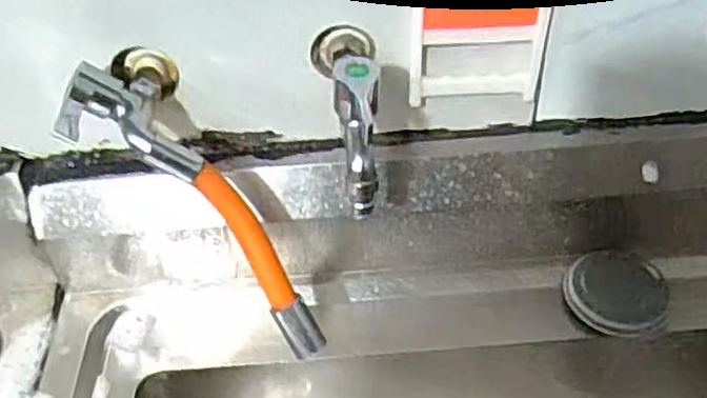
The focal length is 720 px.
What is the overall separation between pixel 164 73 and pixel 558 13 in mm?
296

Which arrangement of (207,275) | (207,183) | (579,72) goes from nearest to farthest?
1. (207,183)
2. (579,72)
3. (207,275)

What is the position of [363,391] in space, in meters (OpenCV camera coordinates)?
(0.010, 0.189, 0.710)

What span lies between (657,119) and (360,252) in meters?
0.27

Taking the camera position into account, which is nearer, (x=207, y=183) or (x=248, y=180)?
(x=207, y=183)

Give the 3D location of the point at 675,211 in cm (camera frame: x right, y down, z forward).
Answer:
(27.8, 1.0, 62.2)

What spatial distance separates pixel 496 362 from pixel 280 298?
11.11 inches

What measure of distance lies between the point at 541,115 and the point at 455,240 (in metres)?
0.12

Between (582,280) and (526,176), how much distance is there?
10.5 cm

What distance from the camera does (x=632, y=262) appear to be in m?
0.61

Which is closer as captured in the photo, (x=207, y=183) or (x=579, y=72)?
(x=207, y=183)

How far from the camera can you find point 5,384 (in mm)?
572

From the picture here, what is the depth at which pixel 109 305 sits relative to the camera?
626 millimetres

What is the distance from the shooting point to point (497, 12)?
508mm

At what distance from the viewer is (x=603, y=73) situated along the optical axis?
56.7cm

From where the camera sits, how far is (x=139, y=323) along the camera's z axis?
2.023 feet

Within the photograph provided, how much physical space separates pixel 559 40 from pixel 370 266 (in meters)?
0.24

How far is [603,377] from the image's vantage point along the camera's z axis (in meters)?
0.71

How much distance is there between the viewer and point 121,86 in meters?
0.50

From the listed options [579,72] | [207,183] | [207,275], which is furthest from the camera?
[207,275]

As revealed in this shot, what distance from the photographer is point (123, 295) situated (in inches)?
24.84

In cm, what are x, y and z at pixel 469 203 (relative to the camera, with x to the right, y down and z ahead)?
(9.6, 0.4, 59.4)

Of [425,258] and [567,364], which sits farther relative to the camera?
[567,364]
